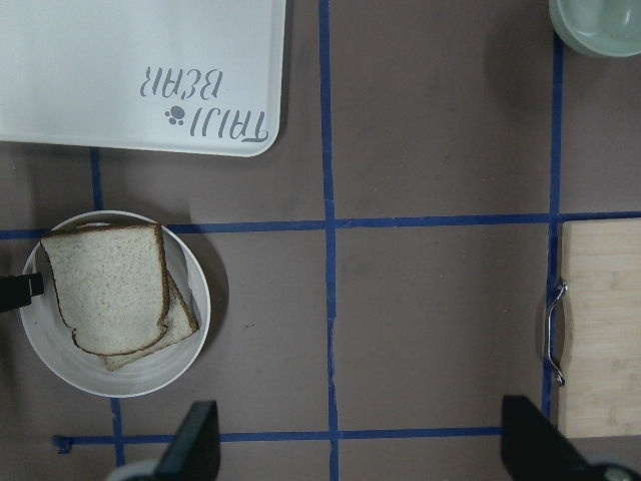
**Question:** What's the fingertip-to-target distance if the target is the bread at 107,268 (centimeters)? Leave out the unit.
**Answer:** 37.6

